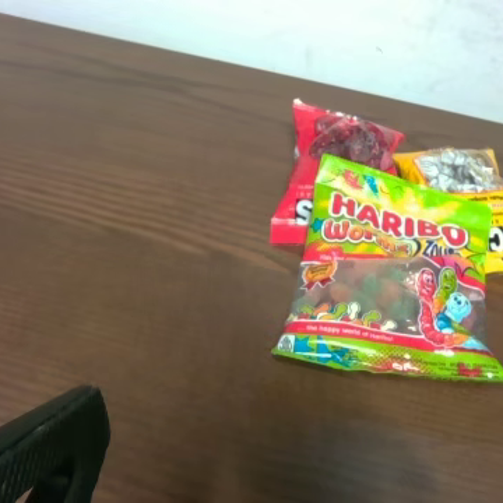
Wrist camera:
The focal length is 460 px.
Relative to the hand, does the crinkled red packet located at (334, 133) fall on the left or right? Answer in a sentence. The crinkled red packet located at (334, 133) lies to the gripper's right.
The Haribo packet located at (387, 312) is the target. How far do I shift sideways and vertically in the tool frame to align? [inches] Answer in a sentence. The in-plane displacement from the gripper axis to the Haribo packet located at (387, 312) amounts to 1.9 inches to the right and 3.4 inches down.
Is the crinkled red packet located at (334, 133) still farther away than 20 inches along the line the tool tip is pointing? No.
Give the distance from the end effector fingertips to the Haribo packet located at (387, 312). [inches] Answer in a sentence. The Haribo packet located at (387, 312) lies roughly 7.6 inches from the fingertips.
